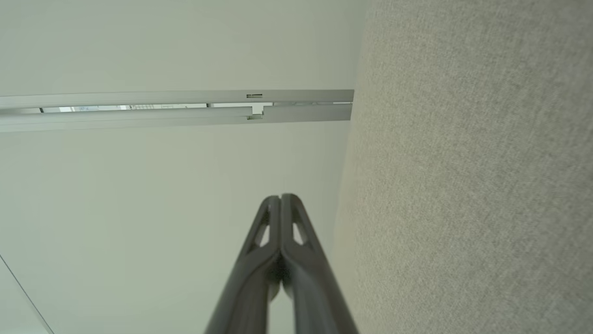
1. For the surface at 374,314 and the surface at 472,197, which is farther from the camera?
The surface at 374,314.
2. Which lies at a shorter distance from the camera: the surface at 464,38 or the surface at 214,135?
The surface at 464,38.
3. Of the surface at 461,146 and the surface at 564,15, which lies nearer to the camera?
The surface at 564,15.
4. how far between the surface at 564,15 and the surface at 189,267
100.4 centimeters.
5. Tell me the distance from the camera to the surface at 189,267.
95.9 centimeters.
